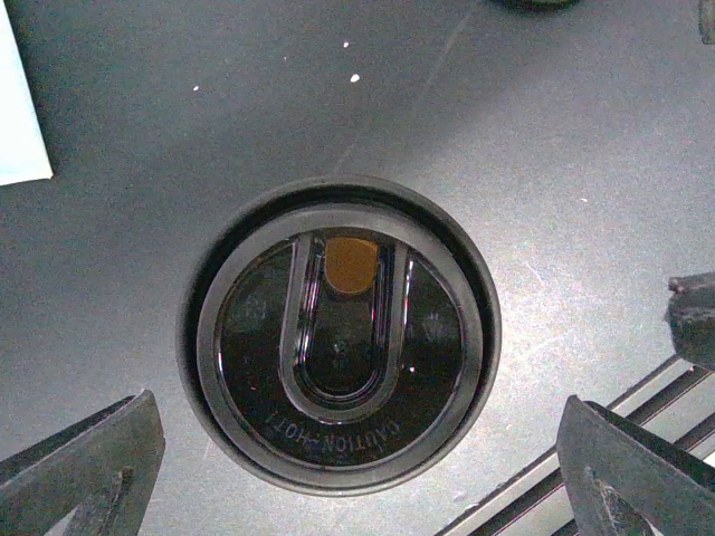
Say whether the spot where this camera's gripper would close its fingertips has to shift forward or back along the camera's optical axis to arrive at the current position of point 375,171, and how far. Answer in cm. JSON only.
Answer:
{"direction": "forward", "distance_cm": 13.1}

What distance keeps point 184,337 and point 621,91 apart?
0.814 feet

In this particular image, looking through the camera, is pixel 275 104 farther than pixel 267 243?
Yes

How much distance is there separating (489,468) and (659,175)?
185 mm

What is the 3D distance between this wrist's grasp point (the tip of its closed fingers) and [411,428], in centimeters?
2.1

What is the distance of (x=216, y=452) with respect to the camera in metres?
0.23

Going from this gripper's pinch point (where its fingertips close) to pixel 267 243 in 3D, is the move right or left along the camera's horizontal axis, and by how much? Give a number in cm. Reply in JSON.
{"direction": "left", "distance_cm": 2.2}

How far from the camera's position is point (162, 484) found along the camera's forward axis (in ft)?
0.75

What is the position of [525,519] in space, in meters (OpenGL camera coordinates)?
(0.093, -0.139, -0.242)

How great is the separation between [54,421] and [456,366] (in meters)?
0.22

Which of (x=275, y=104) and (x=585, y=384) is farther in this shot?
(x=585, y=384)

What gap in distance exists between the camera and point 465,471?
0.24 m

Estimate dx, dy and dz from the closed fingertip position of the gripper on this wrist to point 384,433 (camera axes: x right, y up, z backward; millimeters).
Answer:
(6, -8, -15)

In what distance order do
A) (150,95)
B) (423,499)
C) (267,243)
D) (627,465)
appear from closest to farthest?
(627,465), (267,243), (150,95), (423,499)

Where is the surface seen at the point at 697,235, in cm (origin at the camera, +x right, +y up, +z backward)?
(18.8, 2.0, -24.0)

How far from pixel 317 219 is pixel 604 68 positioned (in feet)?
0.70

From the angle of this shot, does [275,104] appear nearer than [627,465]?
No

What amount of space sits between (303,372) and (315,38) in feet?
0.59

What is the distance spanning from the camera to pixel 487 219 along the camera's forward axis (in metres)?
0.23

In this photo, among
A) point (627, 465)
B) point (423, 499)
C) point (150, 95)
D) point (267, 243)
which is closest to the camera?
point (627, 465)

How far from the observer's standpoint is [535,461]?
24.2 centimetres

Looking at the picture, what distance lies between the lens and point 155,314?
223 millimetres

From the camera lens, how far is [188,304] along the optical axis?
11.5cm

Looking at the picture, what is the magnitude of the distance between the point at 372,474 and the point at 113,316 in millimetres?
172

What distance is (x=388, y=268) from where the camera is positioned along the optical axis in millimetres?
108

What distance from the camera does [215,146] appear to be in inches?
8.66

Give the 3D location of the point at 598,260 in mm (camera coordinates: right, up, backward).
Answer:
(130, 6, -237)
